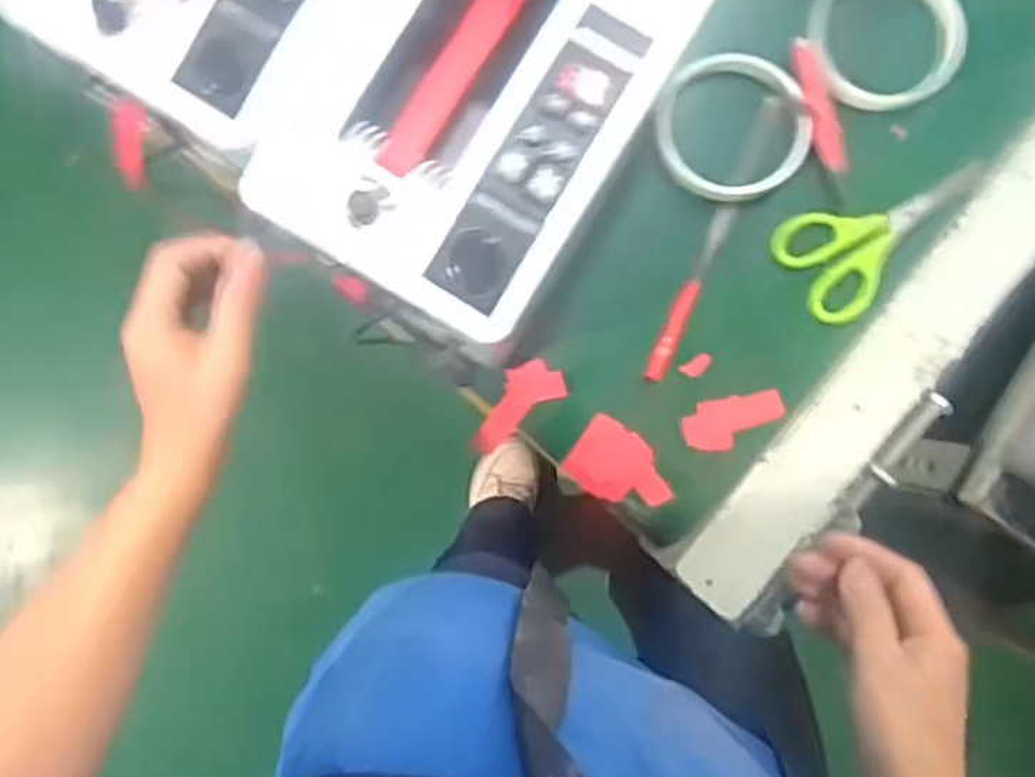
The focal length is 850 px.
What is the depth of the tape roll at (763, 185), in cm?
48.8
